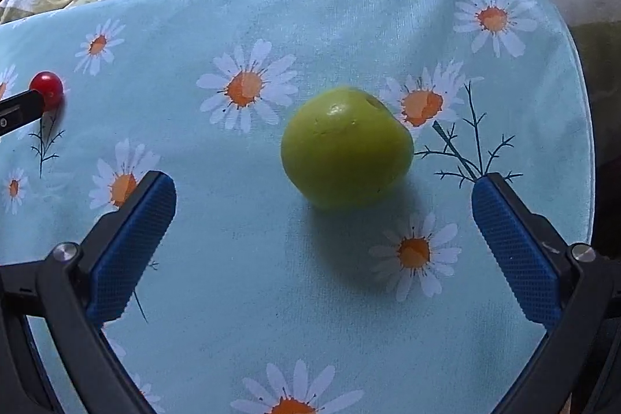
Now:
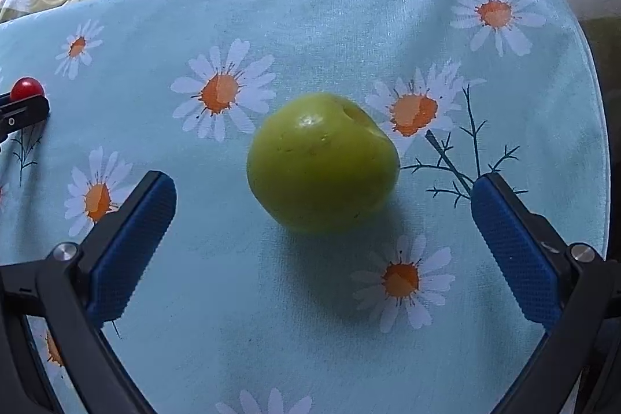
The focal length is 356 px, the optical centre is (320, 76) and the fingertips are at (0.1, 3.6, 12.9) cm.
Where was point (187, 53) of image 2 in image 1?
[211, 52]
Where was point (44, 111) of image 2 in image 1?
[64, 106]
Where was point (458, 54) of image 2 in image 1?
[460, 54]
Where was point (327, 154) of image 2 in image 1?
[355, 137]
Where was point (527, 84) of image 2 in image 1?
[521, 81]
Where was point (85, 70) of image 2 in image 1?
[107, 67]
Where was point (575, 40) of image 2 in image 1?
[563, 43]
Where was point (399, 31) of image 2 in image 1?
[408, 34]
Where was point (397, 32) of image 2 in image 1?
[406, 35]
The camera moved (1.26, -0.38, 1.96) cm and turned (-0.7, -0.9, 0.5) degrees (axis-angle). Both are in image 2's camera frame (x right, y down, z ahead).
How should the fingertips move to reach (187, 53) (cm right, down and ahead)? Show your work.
In image 1: (211, 52)
Lens distortion: too large to triangulate
Depth ≈ 20.2 cm
Right of the camera ≈ -8.0 cm
Down from the camera ≈ -1.4 cm
From the fingertips = (right, down, depth) − fingertips = (-8.0, -1.4, 20.2) − (0.1, 3.6, 12.9) = (-8.1, -5.0, 7.3) cm
Is that point where the fingertips would close? no
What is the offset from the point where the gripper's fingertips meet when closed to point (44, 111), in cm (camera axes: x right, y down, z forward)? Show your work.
In image 1: (64, 106)
Lens distortion: too large to triangulate
Depth ≈ 19.8 cm
Right of the camera ≈ -19.9 cm
Down from the camera ≈ 2.5 cm
From the fingertips = (right, down, depth) − fingertips = (-19.9, 2.5, 19.8) − (0.1, 3.6, 12.9) = (-20.0, -1.1, 6.9) cm
Is that point where the fingertips would close? no
